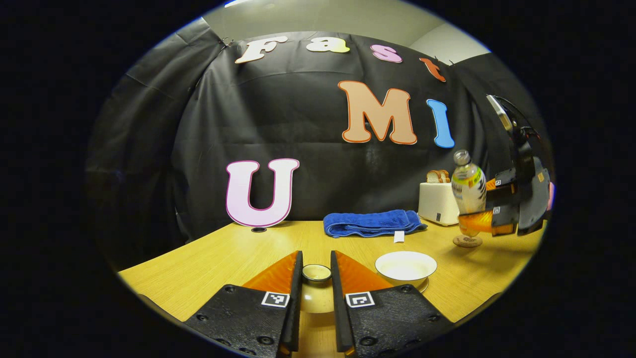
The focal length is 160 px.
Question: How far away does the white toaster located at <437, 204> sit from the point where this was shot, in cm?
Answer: 47cm

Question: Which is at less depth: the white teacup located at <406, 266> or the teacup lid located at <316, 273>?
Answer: the teacup lid

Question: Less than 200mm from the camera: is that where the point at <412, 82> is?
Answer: no

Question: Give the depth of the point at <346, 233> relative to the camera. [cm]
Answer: 46cm

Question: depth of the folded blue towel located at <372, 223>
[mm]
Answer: 486mm

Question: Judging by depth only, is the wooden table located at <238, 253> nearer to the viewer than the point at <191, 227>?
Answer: yes

